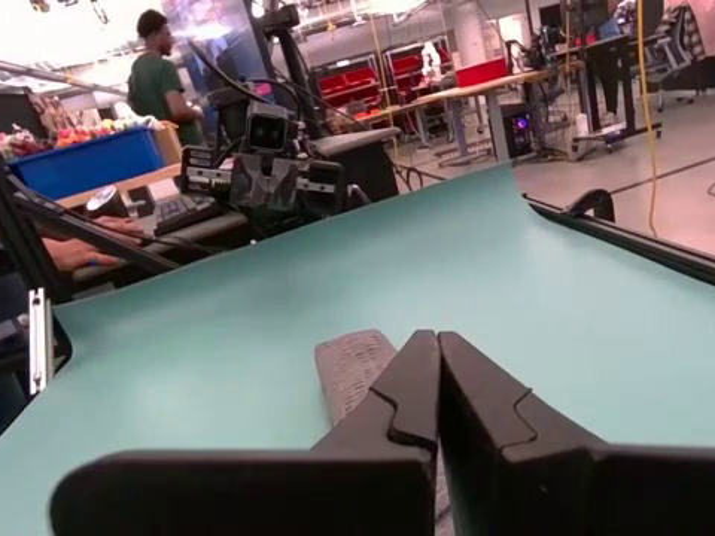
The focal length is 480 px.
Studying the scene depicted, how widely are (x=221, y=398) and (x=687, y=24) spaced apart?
16.141 ft

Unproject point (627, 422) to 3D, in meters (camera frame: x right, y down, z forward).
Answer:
(0.167, 0.095, 0.287)

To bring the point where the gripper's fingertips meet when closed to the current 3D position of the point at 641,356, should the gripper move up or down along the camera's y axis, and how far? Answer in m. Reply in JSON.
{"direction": "down", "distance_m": 0.046}

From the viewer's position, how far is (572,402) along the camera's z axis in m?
0.32

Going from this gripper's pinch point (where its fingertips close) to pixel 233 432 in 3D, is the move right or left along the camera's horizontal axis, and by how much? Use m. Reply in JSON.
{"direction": "left", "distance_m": 0.119}

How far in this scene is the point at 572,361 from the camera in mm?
358

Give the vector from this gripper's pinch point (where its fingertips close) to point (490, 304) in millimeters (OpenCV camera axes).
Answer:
(117, 18, 368)

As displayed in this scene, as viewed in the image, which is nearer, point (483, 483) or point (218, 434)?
point (483, 483)

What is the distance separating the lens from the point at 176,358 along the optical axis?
58.1cm

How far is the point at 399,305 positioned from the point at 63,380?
434 mm

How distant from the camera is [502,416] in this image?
0.214ft

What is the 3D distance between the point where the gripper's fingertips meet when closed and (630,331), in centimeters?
33.1

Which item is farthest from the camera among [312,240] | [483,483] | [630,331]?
[312,240]

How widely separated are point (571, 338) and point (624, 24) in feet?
13.87

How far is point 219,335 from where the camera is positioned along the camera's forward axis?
1.983ft

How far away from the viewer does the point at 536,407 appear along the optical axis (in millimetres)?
67

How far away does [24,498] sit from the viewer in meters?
0.41

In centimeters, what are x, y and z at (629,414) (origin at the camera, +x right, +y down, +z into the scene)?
(17.2, 9.3, 29.3)

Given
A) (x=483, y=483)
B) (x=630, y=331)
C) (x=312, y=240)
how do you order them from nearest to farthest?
(x=483, y=483), (x=630, y=331), (x=312, y=240)

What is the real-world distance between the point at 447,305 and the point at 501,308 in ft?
0.20

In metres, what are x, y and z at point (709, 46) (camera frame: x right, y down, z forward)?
(2.956, -1.858, 3.852)

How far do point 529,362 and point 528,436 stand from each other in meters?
0.34

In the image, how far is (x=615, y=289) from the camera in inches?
17.03

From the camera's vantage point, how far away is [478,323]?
1.476ft

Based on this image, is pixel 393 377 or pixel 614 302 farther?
pixel 614 302

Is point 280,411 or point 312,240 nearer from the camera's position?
point 280,411

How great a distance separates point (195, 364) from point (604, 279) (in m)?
0.44
